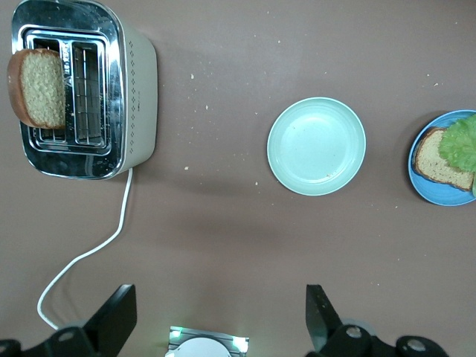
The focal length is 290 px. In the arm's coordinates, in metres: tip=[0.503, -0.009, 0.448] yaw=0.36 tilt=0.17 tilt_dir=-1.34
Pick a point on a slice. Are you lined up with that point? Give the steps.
Slice: at (35, 70)
Spot straight below the gripper: (239, 156)
Error right in the picture ≈ -0.260 m
Error up in the picture ≈ 0.153 m
Picture right, in the arm's axes = (cos(yaw), sin(yaw)) = (cos(0.36), sin(0.36)) = (0.936, 0.352)
Picture up, in the arm's axes = (-sin(yaw), cos(yaw)) = (-0.352, 0.936)
Move = error right * picture right + error up * picture up = -0.260 * (0.936, 0.352) + 0.153 * (-0.352, 0.936) = (-0.297, 0.052) m
Target = tip + move = (0.503, -0.009) + (-0.297, 0.052) = (0.206, 0.043) m
Distance to move = sqrt((-0.297)^2 + 0.052^2) = 0.302 m
Lined up (within 0.02 m)? 0.302 >= 0.02, so no
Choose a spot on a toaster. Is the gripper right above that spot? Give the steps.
Toaster: at (106, 137)
Spot straight below the gripper: (239, 156)
Error right in the picture ≈ -0.188 m
Error up in the picture ≈ 0.061 m
Picture right, in the arm's axes = (cos(yaw), sin(yaw)) = (cos(0.36), sin(0.36)) = (0.936, 0.352)
Picture up, in the arm's axes = (-sin(yaw), cos(yaw)) = (-0.352, 0.936)
Move = error right * picture right + error up * picture up = -0.188 * (0.936, 0.352) + 0.061 * (-0.352, 0.936) = (-0.197, -0.009) m
Target = tip + move = (0.503, -0.009) + (-0.197, -0.009) = (0.306, -0.018) m
Distance to move = sqrt((-0.197)^2 + (-0.009)^2) = 0.197 m
Lined up (within 0.02 m)? 0.197 >= 0.02, so no
